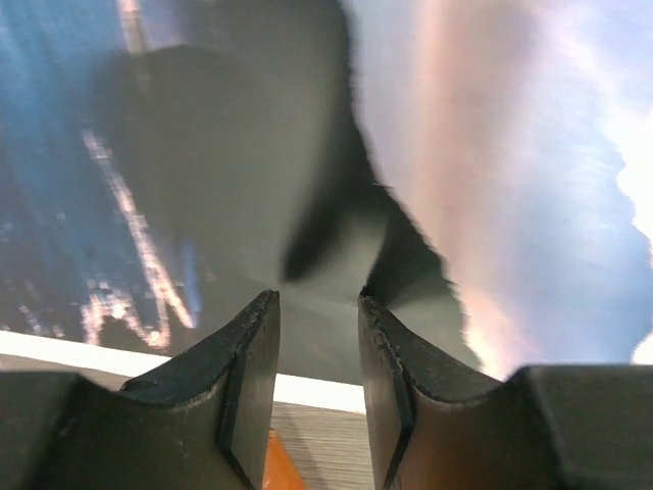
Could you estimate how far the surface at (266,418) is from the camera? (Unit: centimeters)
Close to 11.7cm.

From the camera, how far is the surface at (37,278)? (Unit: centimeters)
19.4cm, roughly.

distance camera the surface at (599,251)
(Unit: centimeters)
It's 11.7cm away.

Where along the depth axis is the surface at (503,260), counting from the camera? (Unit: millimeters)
126mm or so.

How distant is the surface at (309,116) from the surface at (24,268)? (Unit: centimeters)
About 15.5cm apart.

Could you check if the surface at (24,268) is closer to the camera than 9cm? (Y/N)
N.

